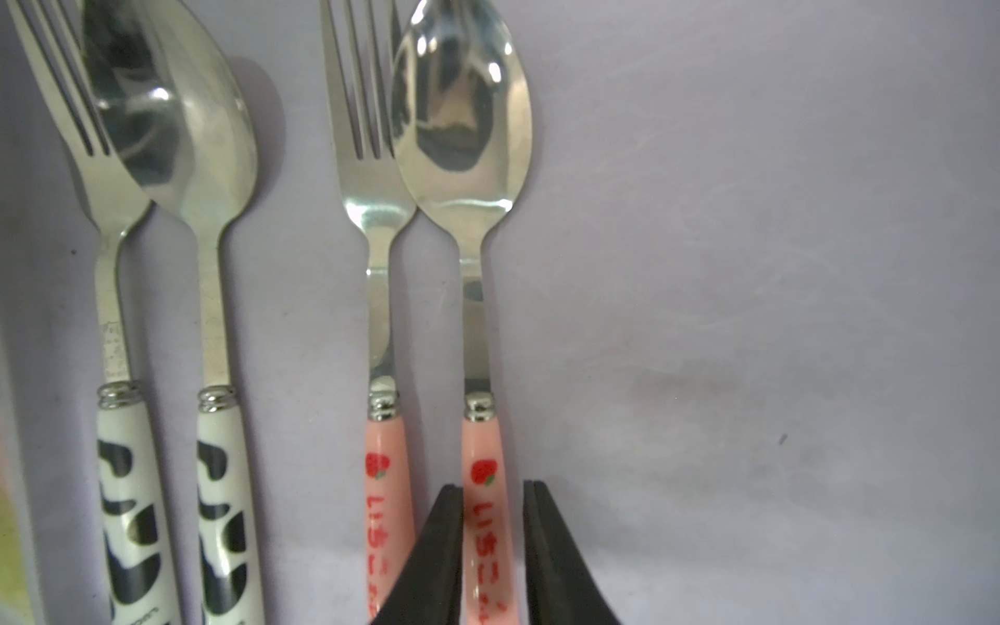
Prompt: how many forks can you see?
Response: There are two forks.

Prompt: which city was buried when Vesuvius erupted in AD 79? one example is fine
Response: Pompeii was buried by the eruption.

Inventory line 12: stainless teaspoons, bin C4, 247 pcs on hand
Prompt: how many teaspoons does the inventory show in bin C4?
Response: It shows 247 pcs of teaspoons in bin C4.

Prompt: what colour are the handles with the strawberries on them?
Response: pink

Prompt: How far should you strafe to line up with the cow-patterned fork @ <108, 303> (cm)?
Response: left 11.0

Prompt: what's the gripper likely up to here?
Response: picking up cutlery

